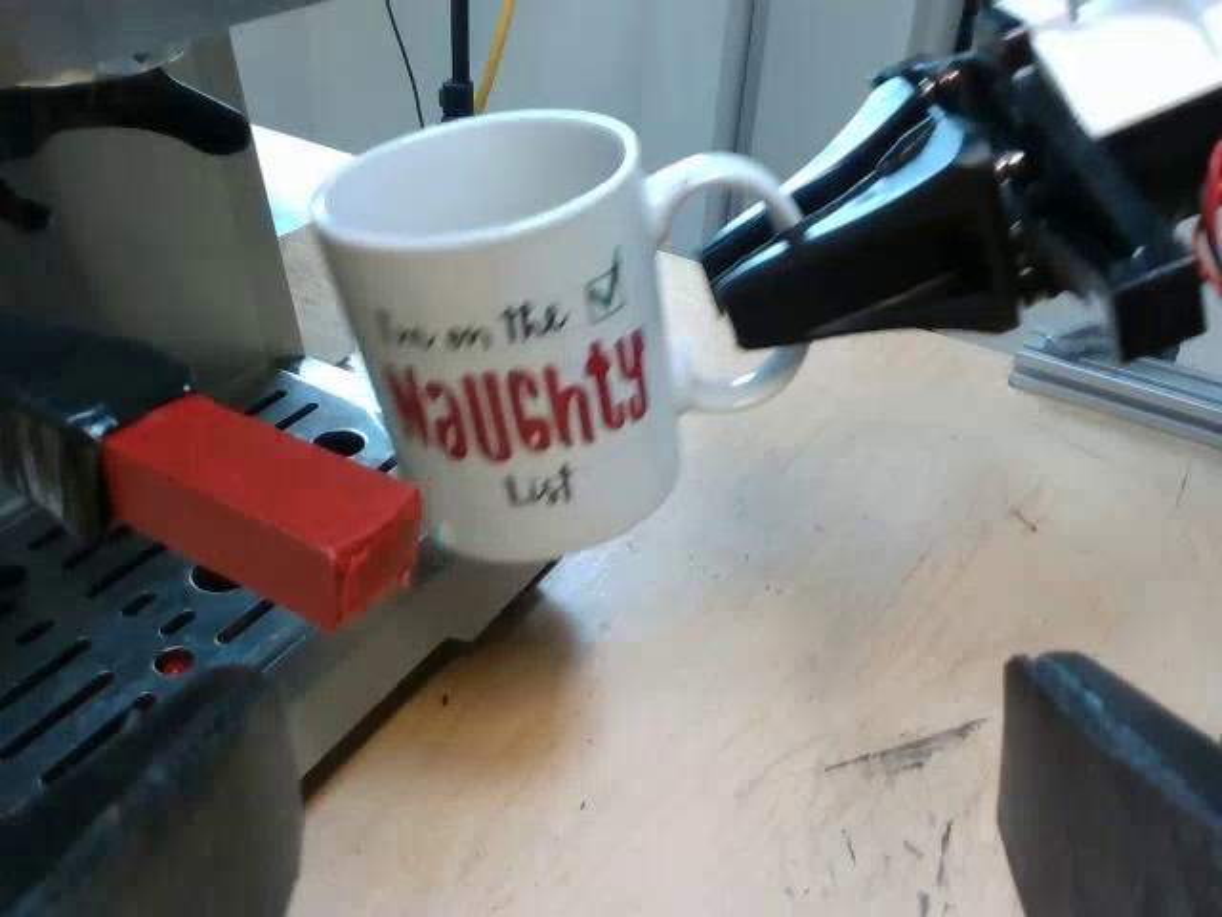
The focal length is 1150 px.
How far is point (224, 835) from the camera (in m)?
0.102
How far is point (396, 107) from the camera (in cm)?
157.5
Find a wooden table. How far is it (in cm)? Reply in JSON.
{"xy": [860, 574], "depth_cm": 47.4}
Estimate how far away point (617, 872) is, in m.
0.349
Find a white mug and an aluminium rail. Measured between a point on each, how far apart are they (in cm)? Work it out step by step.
White mug: pixel (518, 344), depth ≈ 26.8 cm
Aluminium rail: pixel (1127, 383), depth ≈ 58.1 cm
Gap in the image plane ≈ 27.5 cm
Depth gap = 58.1 − 26.8 = 31.3 cm
Distance = √(gap in the image plane² + depth gap²) = √(27.5² + 31.3²) = 41.7 cm
